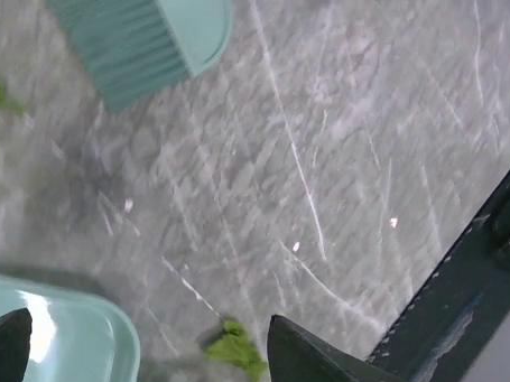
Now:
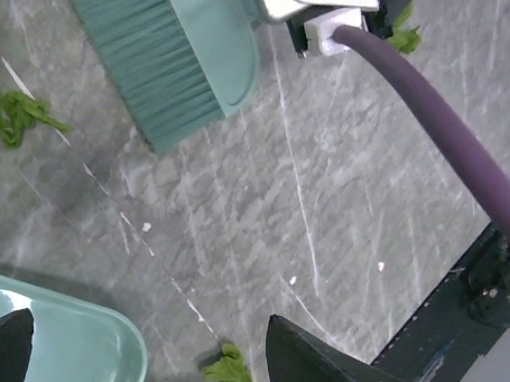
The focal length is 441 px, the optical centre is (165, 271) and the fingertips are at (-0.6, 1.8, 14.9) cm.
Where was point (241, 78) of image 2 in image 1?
[215, 31]
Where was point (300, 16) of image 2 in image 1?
out of view
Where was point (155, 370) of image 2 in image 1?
[154, 354]
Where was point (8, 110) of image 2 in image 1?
out of view
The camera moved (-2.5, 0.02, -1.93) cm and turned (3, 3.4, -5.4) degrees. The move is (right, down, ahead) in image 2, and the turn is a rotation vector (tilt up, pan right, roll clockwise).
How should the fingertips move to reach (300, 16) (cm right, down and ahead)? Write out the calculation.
Match in image 1: out of view, so can't triangulate
Depth ≈ 18.8 cm
Right of the camera ≈ 5.9 cm
Down from the camera ≈ -11.1 cm
Offset = (right, down, depth) − fingertips = (5.9, -11.1, 18.8) − (-0.6, 1.8, 14.9) = (6.5, -12.9, 3.9) cm
Is that point where the fingertips would close? no
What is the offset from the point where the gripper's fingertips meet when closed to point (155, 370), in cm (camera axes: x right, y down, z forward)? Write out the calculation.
Match in image 1: (154, 354)
Lens distortion: small
With the camera's turn undone = (154, 354) rotated by (-3, -3.4, 5.4) degrees = (119, 376)
Shift in x = 119 − 155 = -36 px
Pixels from centre = 119 − 165 = -46 px
Depth = (focal length × move right − pixels from centre × move ahead) / shift = (441 × (-2.5) − (-46) × (-1.93)) / (-36) = (-1102.5 − 88.78) / (-36) = -1191.28 / (-36) = 33.1 cm
Right of the camera = (x − centre x) × depth / focal length = (155 − 165) × 33.1 / 441 = -0.8 cm
Down from the camera = (y − centre y) × depth / focal length = (370 − 271) × 33.1 / 441 = 7.4 cm
Offset = (right, down, depth) − fingertips = (-0.8, 7.4, 33.1) − (-0.6, 1.8, 14.9) = (-0.2, 5.6, 18.2) cm
Is that point where the fingertips would close? no
